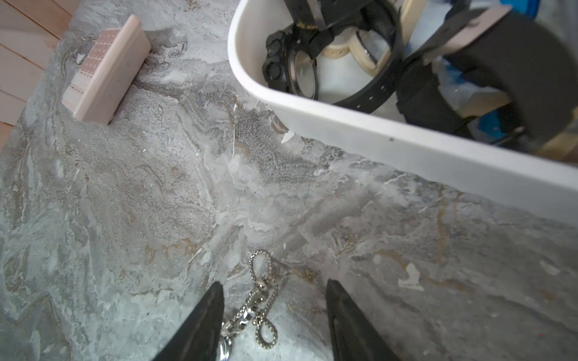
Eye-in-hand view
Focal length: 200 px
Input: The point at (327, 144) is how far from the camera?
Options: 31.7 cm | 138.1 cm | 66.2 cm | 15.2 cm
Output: 15.2 cm
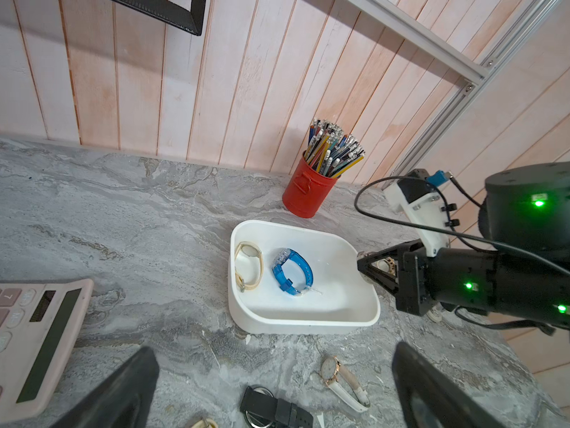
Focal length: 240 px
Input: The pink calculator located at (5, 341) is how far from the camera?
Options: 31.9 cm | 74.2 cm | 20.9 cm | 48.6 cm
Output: 20.9 cm
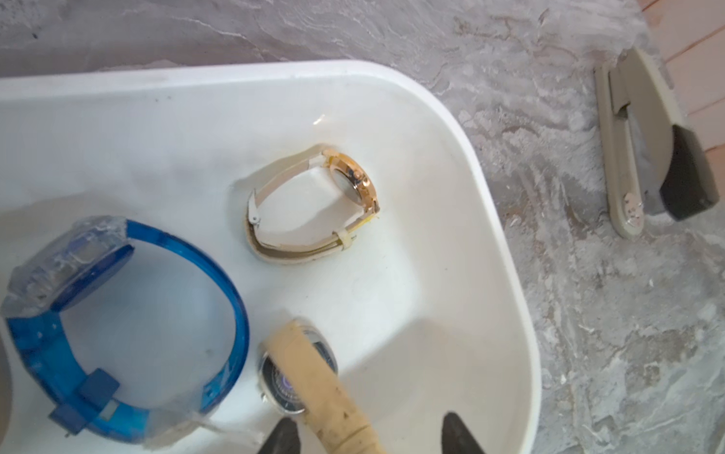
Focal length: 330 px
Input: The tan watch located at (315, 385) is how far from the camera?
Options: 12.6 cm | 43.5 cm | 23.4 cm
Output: 12.6 cm
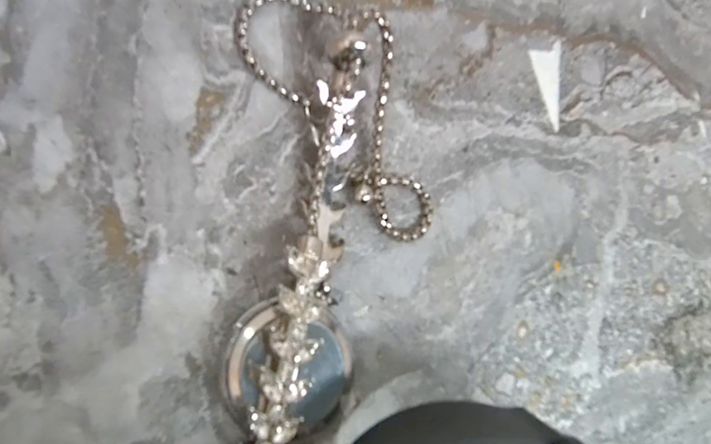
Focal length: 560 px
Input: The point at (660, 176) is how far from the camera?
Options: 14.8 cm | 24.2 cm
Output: 14.8 cm
